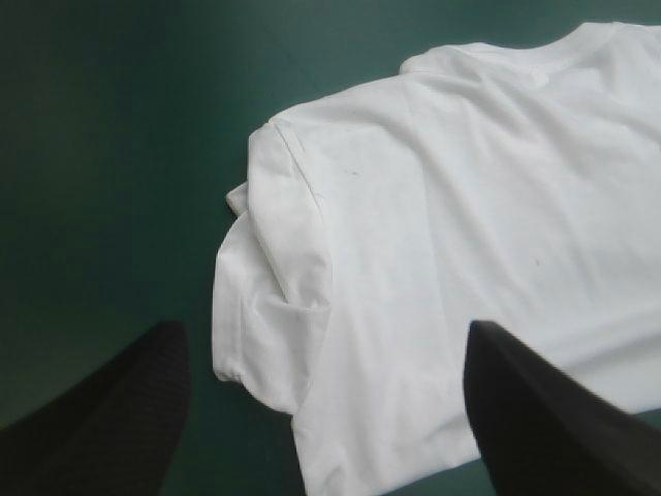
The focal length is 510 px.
1. The spot at (143, 359) vs the T-shirt at (454, 238): is the first one nearer the camera? Reply YES or NO.
YES
2. How much distance separates the camera from the spot at (620, 189)? Give it in inches.
16.1 inches
3. In the actual world, the T-shirt at (454, 238) is how far from the spot at (106, 417)? Give it in inches.
13.3 inches
4. Is the spot at (106, 417) more in the foreground than the spot at (23, 163)? Reply YES or NO.
YES
5. How far is it from the spot at (480, 74) over to the spot at (451, 107)? Give it in inches.
1.5 inches
6. please estimate depth for the spot at (451, 107)
Give it in inches.
16.4 inches
7. what is distance between the spot at (532, 176) and the spot at (620, 189)
Give it in inches.
2.8 inches
